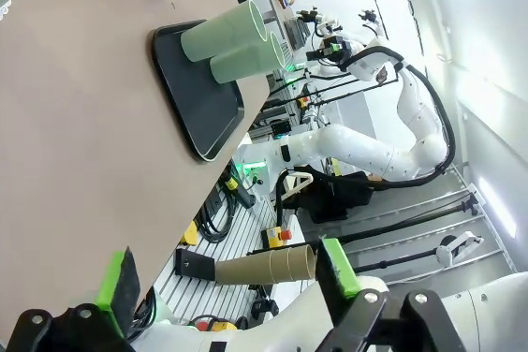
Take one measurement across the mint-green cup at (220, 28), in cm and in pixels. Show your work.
Real size ≈ 7.1 cm
Edges: (217, 16), (227, 51)
Apparent size = √((227 - 217)² + (51 - 16)²) = 36 px
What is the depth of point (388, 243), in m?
3.498
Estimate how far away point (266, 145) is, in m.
1.173
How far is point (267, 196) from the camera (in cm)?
134.8
